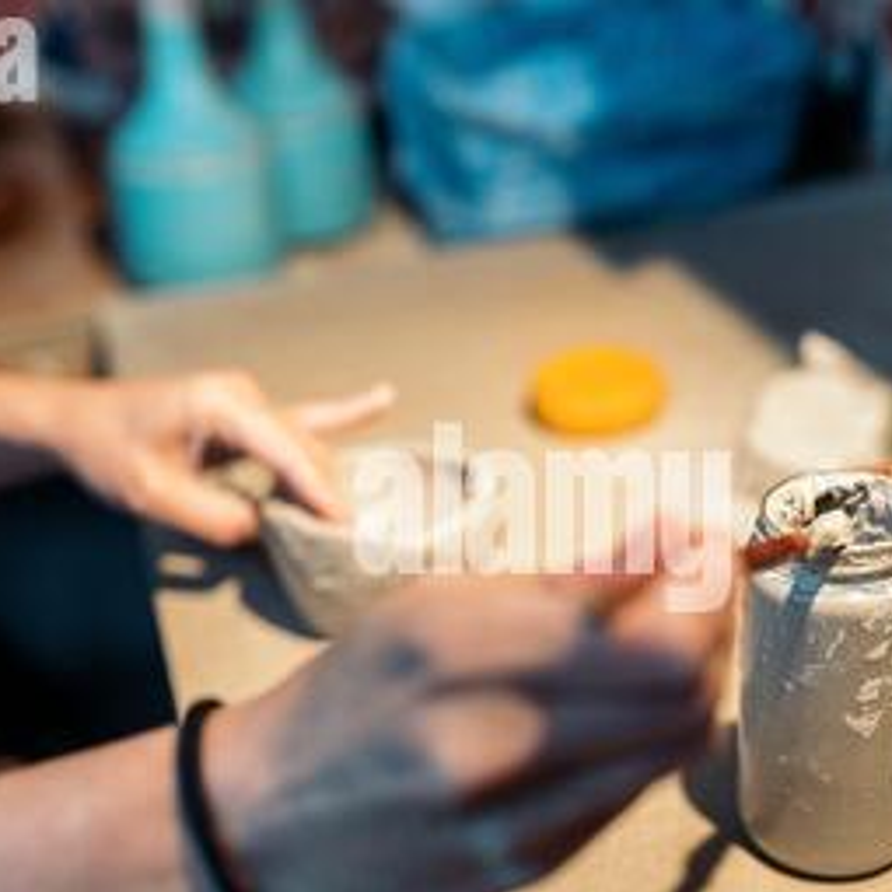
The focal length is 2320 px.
<question>How far away from the viewer does the gray ceramic jar seen at (841, 683) sit?
Options: 342 millimeters | 85 millimeters | 687 millimeters | 170 millimeters</question>
<answer>687 millimeters</answer>
<question>I need to know if the black beaded bracelet seen at (208, 837) is closer than 300 millimeters to the camera.
Options: Yes | No</question>
<answer>No</answer>
<question>Distance from camera to the spot at pixel (557, 145) minus distance to the unfinished clay vessel seen at (376, 533): what is it?
Options: 340 millimeters | 541 millimeters</question>
<answer>340 millimeters</answer>
<question>Quick one: depth of the spot at pixel (428, 697)?
Options: 1111 millimeters | 182 millimeters | 332 millimeters | 608 millimeters</question>
<answer>608 millimeters</answer>
<question>How far from the camera would you say the spot at pixel (442, 176) is?
Options: 1203 millimeters | 799 millimeters</question>
<answer>1203 millimeters</answer>
<question>Estimate the distance from the camera to the spot at pixel (232, 337).
Options: 524 millimeters | 1082 millimeters</question>
<answer>1082 millimeters</answer>
